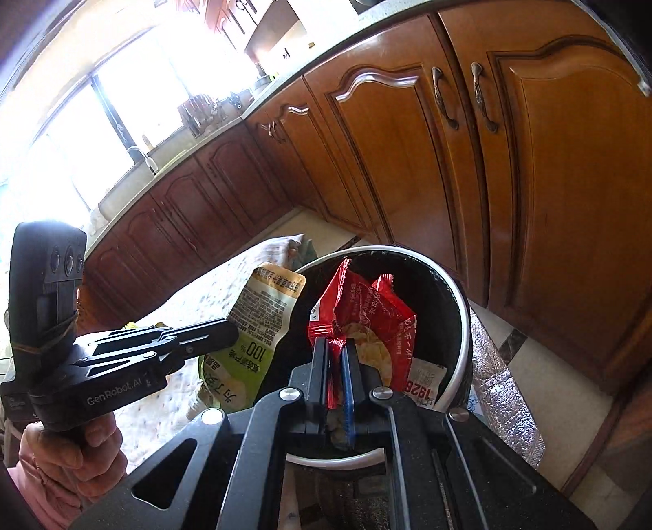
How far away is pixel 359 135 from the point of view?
0.566m

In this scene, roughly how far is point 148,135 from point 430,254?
83.83 inches

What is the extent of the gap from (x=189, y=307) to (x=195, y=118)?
5.554 ft

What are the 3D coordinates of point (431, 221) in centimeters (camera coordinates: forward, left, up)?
(59.0, -25.5, 14.7)

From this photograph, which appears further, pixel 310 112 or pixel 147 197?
pixel 147 197

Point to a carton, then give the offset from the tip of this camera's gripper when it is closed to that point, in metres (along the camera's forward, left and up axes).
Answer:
(424, 385), offset (0.099, -0.094, -0.072)

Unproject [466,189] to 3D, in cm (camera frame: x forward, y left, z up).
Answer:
(41.8, -26.6, 17.8)

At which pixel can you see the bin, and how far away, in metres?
(458, 301), 0.155 metres

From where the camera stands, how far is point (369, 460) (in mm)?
112

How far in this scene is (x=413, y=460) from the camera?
0.047 m

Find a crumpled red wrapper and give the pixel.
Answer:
[366, 309]

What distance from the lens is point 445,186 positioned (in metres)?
0.461

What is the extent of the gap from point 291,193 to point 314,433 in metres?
1.562

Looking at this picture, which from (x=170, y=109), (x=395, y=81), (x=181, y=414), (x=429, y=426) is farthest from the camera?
(x=170, y=109)

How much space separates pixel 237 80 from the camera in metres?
1.497

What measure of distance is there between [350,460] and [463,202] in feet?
1.636

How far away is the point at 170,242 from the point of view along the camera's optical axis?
1.330 metres

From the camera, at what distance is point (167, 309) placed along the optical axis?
0.433 meters

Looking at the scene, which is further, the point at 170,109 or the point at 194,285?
the point at 170,109

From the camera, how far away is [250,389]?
0.162 meters
